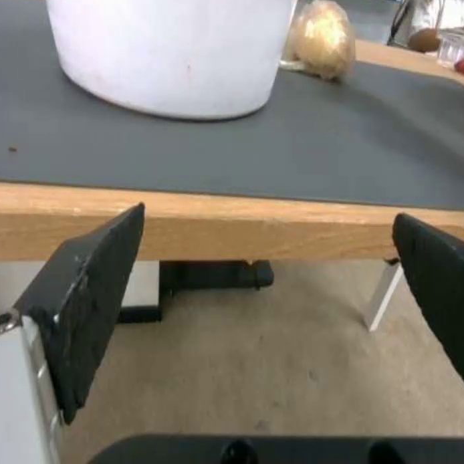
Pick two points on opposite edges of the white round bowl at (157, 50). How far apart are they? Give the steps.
Physical size: about 16.2 cm
Opposite edges: (57, 50), (281, 50)
Size in pixels = 281 - 57 = 224 px
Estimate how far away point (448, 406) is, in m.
1.068
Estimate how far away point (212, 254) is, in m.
0.179
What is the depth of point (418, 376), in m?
1.130
